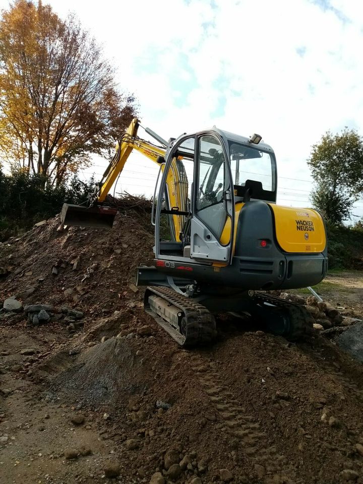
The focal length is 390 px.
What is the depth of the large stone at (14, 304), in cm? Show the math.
Edge pixels: (3, 305), (22, 305)
True span ≈ 36.8 cm
Span in pixels = 22 − 3 = 19 px
Distance from the camera = focal length × true span ÷ span in pixels = 390 × 36.8 ÷ 19 = 755.4 cm
